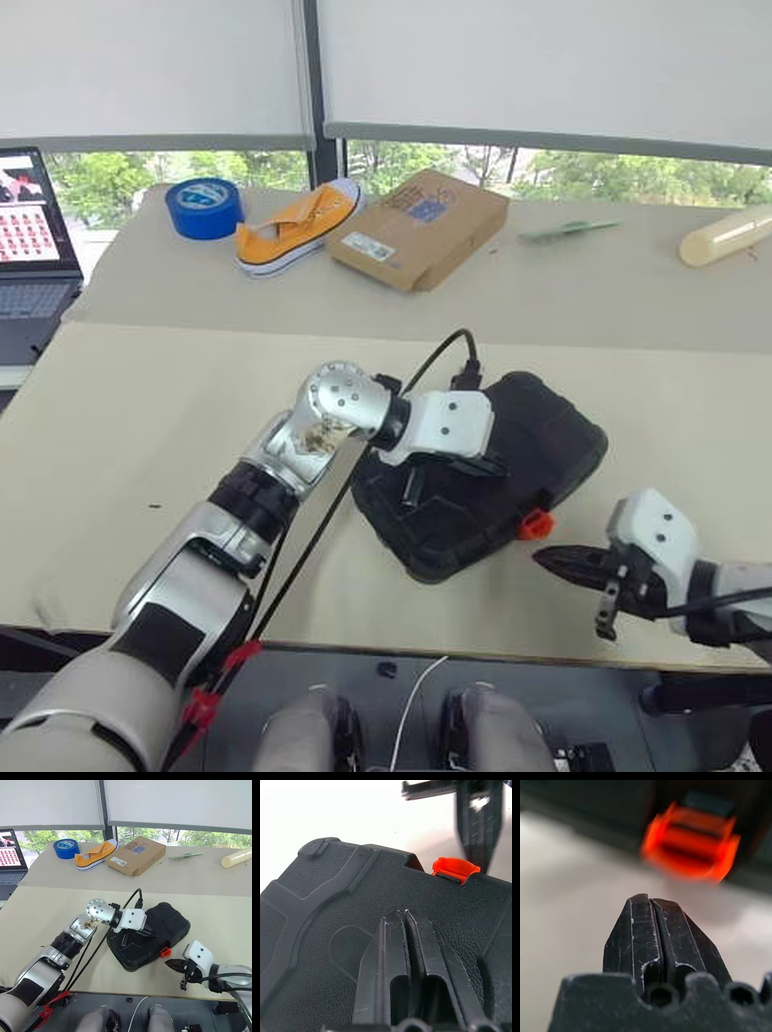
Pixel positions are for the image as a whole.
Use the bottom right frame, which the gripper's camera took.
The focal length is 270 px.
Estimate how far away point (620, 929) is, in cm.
7.5
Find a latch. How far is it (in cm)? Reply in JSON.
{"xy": [691, 842], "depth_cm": 8.6}
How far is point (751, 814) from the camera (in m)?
0.084
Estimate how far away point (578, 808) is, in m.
0.099
